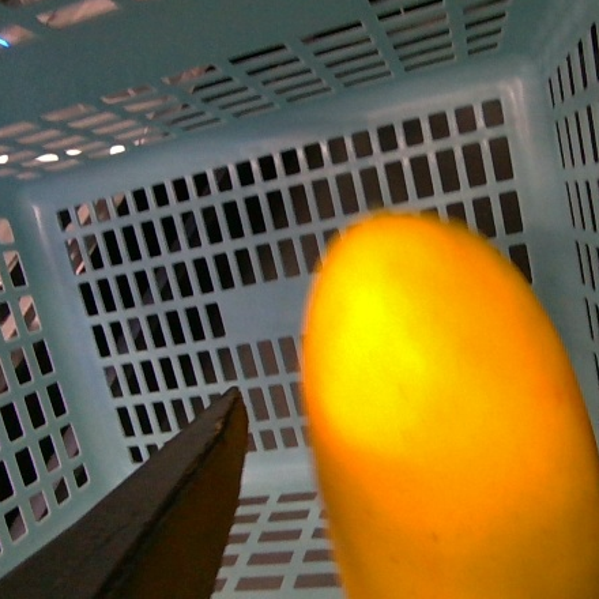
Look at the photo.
Sideways adjustment for the mango?
0.4 cm right
Work out how far the mango is from the camera's viewpoint.
~8.3 cm
